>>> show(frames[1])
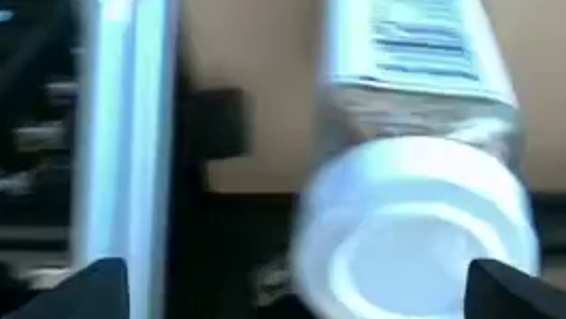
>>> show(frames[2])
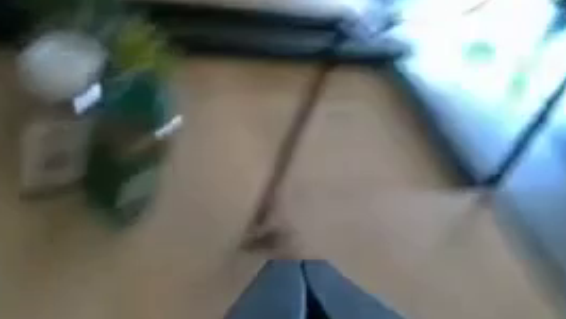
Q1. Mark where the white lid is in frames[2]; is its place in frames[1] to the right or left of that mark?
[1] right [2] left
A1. 1

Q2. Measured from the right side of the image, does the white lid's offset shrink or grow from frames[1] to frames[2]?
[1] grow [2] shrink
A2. 1

